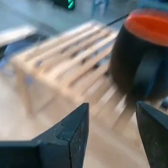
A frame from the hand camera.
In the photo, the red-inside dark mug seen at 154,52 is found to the right of the gripper.
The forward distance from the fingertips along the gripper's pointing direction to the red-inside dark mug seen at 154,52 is 2.7 in.
